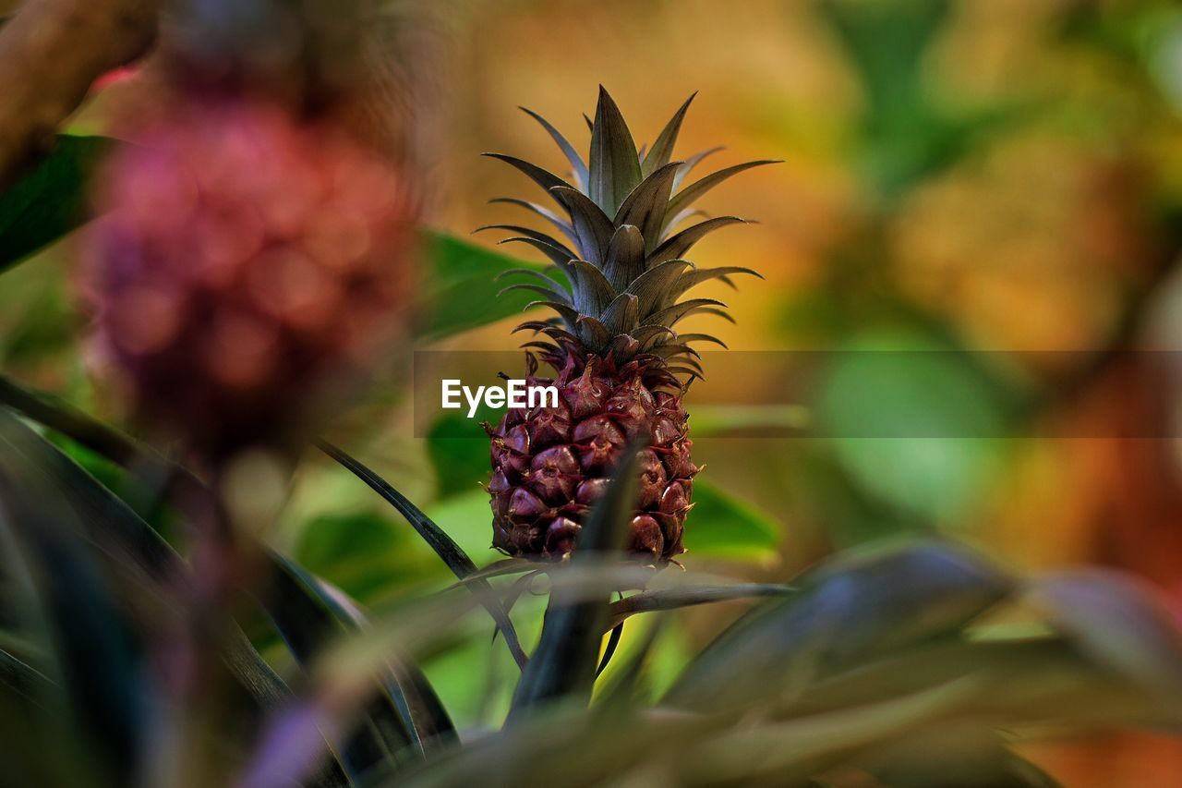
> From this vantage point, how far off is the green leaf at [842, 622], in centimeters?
37.5 centimeters
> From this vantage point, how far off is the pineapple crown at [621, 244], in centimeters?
53.6 centimeters
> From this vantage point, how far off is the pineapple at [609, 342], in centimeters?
53.4 centimeters
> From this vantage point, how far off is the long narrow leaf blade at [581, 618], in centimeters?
41.2 centimeters
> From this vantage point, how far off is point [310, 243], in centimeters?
69.4 centimeters
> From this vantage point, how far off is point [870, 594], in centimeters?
38.0 centimeters
